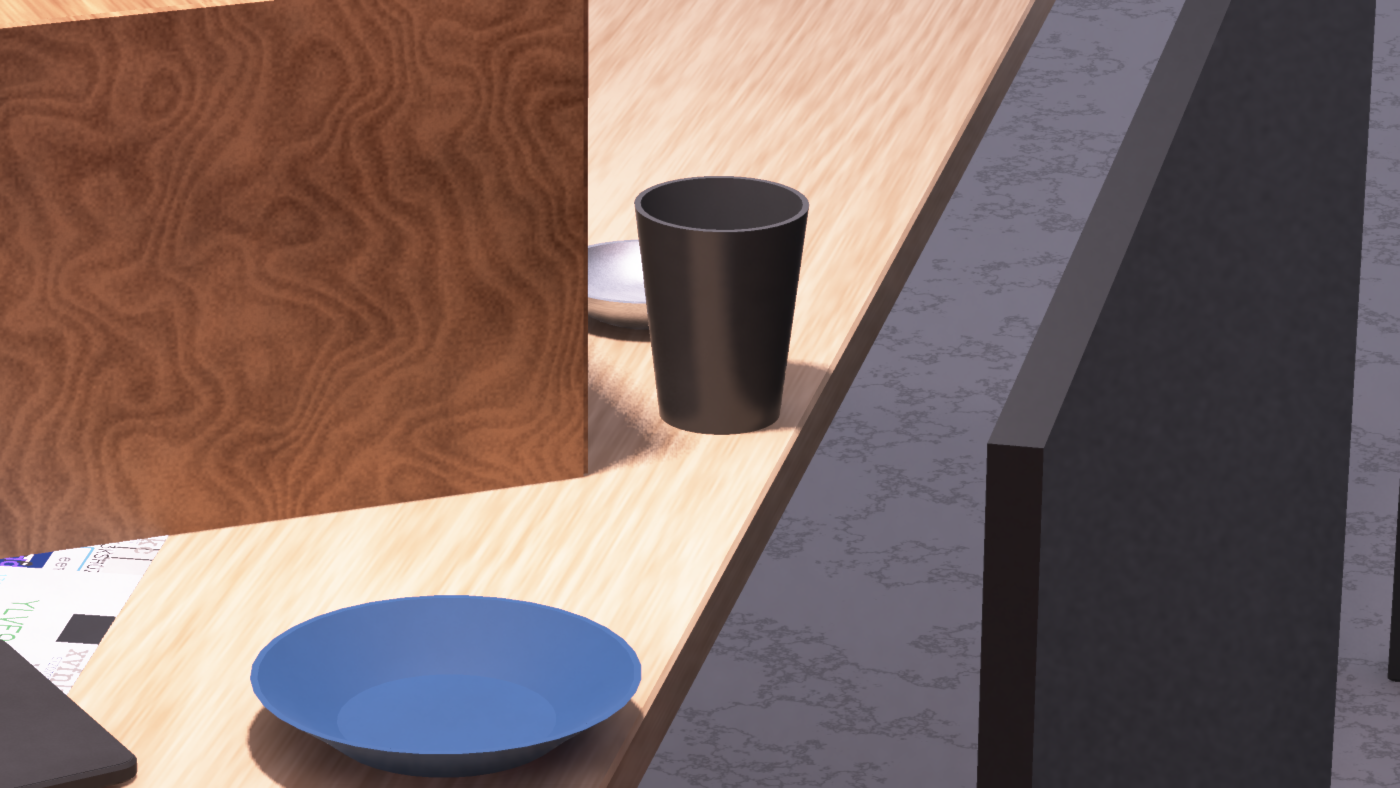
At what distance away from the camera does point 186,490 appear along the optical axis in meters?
2.247

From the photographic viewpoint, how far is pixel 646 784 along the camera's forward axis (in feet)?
12.422

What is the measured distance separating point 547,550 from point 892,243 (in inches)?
17.52

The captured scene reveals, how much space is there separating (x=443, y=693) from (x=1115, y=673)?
0.273 metres

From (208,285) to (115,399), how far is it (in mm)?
64

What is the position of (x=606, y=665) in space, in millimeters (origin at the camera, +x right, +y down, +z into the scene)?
(-38, 110, 2078)

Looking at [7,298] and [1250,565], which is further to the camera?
[1250,565]

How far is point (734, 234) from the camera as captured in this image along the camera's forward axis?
2324 mm

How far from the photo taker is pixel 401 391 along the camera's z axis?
2.271 metres

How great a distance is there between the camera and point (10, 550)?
2225 millimetres

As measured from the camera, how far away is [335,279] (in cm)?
224.0

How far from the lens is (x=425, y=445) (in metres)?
2.284

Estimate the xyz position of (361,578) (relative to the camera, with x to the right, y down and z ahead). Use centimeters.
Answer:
(-14.6, 8.0, 220.9)

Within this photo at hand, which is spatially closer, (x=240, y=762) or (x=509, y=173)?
(x=240, y=762)

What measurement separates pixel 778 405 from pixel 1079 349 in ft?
1.680

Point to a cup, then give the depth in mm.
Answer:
(720, 297), 2339 mm

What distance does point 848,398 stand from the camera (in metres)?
4.538

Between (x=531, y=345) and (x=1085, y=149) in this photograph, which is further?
(x=1085, y=149)
